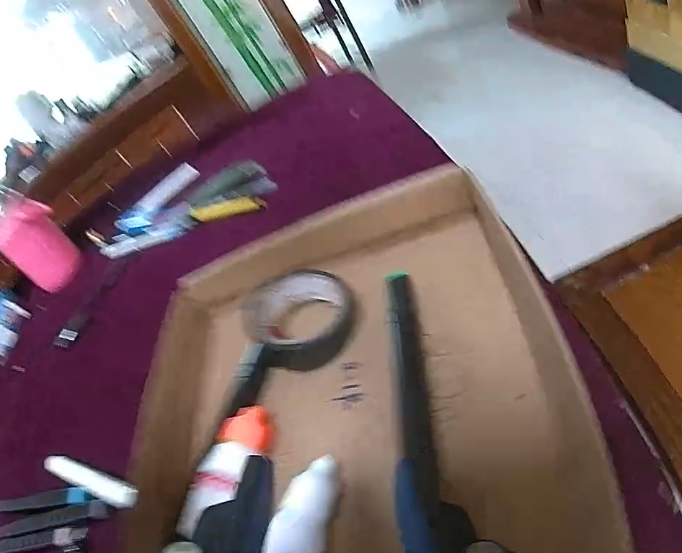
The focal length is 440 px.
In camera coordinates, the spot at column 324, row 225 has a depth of 0.27 meters.
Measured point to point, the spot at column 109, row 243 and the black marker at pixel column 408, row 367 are 0.49 meters apart.
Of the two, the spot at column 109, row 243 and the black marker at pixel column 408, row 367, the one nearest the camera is the black marker at pixel column 408, row 367.
